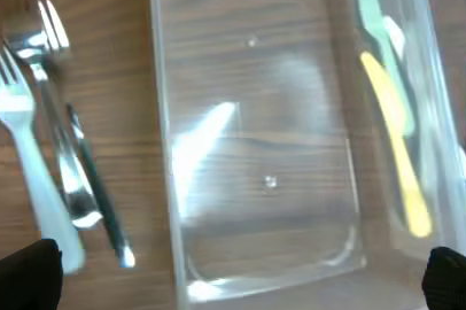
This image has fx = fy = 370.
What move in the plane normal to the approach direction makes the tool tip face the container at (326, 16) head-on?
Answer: Move the gripper 7.8 centimetres right and 1.0 centimetres up.
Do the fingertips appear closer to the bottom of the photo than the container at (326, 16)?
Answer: Yes.
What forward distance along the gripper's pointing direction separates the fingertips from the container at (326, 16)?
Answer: Around 29.5 centimetres to go.
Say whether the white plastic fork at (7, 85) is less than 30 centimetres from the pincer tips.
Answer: yes
